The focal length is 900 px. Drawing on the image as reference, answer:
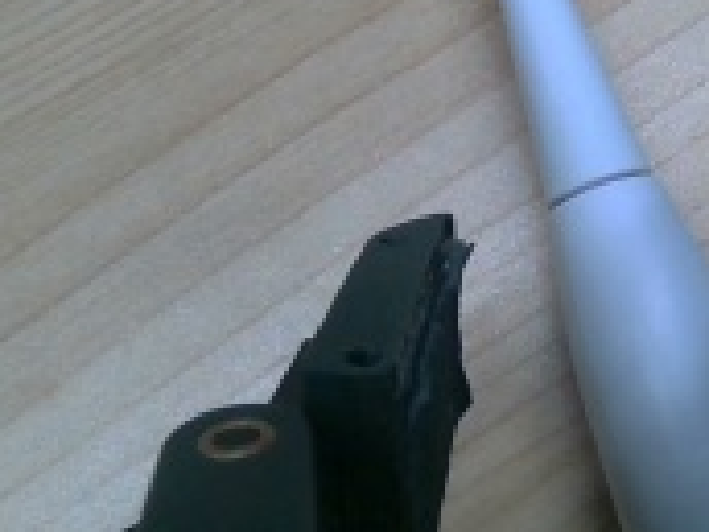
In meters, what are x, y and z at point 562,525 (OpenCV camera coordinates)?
(0.030, 0.038, 0.128)

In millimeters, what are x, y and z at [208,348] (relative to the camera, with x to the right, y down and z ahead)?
(-21, 12, 142)

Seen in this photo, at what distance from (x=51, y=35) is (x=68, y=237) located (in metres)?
0.034

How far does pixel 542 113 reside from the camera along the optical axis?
11.0 cm

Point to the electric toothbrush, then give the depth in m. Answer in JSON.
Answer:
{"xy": [653, 360], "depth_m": 0.092}

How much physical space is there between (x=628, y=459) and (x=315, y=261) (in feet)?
0.208

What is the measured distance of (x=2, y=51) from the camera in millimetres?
157

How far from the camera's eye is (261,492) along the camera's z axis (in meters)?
0.066

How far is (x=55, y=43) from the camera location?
156mm

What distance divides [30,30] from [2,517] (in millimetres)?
76

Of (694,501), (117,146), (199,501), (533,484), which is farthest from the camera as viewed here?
(117,146)

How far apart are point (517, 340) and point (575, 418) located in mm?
14

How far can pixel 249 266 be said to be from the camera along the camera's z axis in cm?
14.3

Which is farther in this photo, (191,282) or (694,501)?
(191,282)

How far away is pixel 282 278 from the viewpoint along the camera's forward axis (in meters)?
0.142

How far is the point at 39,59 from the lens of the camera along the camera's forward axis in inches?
6.12

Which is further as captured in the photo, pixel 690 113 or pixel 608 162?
pixel 690 113

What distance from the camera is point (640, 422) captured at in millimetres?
92
